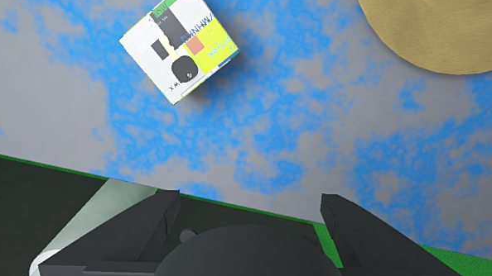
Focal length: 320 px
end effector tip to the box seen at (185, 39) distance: 6.3 in.
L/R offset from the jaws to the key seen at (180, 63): Left 2.3 in.
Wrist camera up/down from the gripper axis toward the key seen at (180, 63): Up.
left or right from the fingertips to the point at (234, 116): Left.
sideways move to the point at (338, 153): Right 3.9 in.
